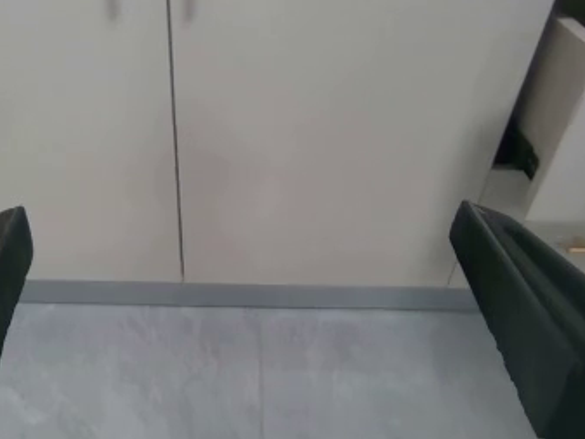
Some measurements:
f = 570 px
camera depth of the spot at pixel (125, 403):
77.7 cm
viewer distance to the spot at pixel (230, 85):
62.6 cm
the spot at pixel (526, 0) z distance from camera:
60.3 cm
